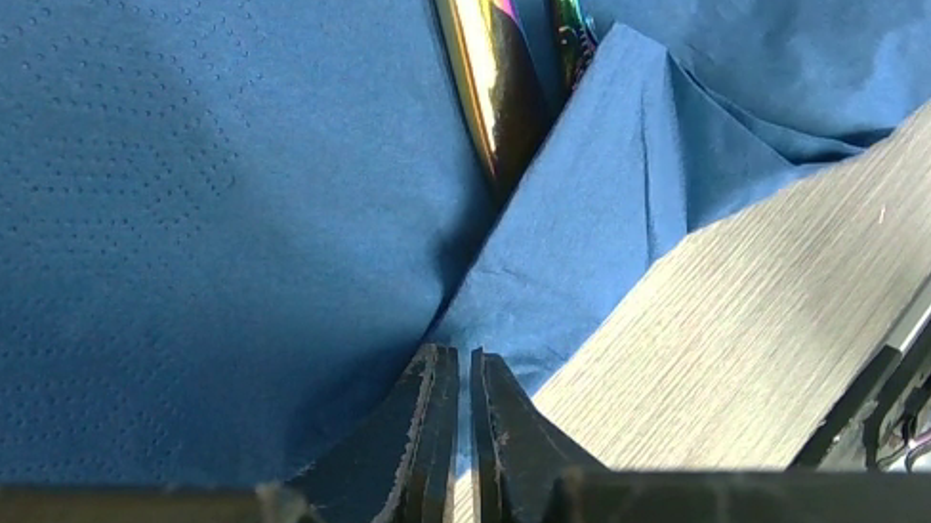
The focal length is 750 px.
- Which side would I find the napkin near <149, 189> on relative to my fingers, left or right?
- left
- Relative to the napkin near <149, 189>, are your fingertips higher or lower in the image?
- lower
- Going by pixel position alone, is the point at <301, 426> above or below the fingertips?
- below
